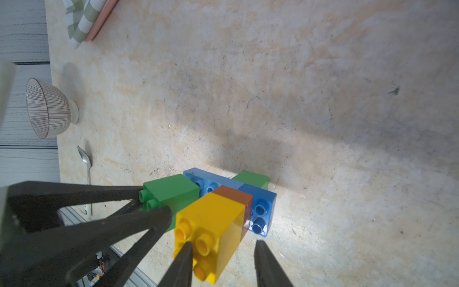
Compute the distance from the fingertips to the yellow brick seen at 209,222. A rough figure will do.
0.02 metres
